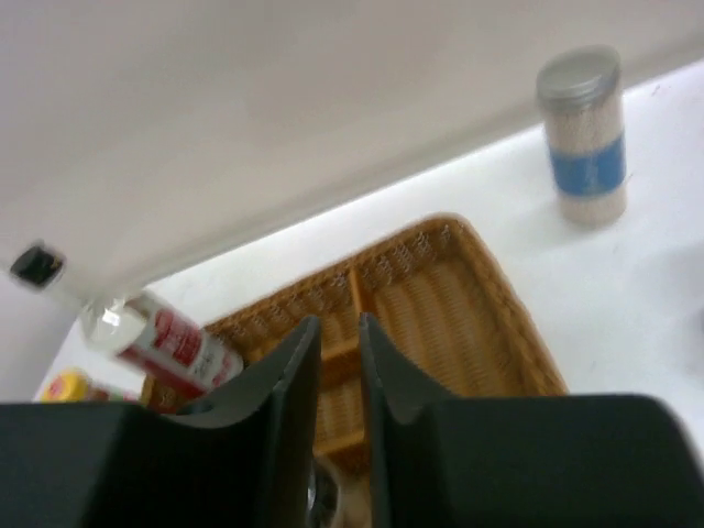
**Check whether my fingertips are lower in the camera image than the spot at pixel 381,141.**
Yes

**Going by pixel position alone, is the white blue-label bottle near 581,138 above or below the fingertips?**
Above

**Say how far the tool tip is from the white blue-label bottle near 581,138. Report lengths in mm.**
Around 300 mm

